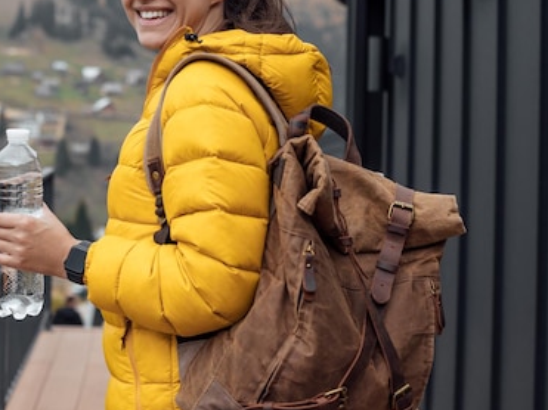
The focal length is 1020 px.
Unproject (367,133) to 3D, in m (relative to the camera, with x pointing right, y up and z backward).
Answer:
(0.66, 0.51, -7.29)

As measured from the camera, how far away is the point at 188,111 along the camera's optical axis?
1308mm

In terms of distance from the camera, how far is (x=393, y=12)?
5605mm

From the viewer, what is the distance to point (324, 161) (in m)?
1.35

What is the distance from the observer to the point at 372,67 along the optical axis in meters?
5.85

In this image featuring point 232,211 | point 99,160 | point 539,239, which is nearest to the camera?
point 232,211

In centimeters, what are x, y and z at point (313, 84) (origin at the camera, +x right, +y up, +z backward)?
(6, 17, -147)

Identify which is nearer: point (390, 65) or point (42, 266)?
point (42, 266)

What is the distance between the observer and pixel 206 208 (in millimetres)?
1278

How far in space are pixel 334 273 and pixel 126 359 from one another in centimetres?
34

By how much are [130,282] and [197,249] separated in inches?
4.8

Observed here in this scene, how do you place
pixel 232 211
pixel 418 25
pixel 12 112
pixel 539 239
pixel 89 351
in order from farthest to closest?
pixel 12 112, pixel 89 351, pixel 418 25, pixel 539 239, pixel 232 211

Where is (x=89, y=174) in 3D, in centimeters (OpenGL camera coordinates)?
(-900, 147, -4937)

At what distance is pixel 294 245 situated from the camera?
1.30m

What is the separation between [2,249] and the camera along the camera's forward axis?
4.77 feet

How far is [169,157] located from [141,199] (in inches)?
4.7

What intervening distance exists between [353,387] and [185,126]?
0.40m

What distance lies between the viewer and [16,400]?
16.3 ft

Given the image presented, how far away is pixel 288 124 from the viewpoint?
4.68 feet

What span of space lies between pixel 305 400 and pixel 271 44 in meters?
0.49

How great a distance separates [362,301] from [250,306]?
5.8 inches

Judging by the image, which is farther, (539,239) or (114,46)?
(114,46)
